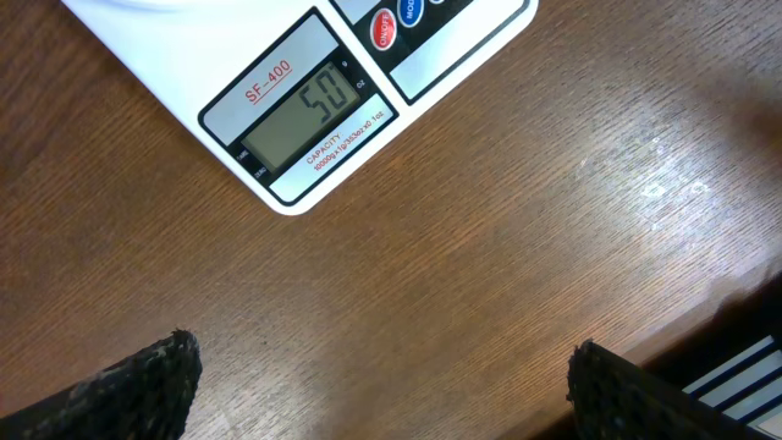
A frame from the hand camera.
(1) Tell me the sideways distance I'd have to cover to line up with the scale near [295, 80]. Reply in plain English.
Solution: Approximately 4.0 cm to the left.
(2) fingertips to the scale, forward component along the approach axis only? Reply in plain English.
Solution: Close to 10.5 cm.
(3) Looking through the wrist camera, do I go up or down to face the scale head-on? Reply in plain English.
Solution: That's a move up.
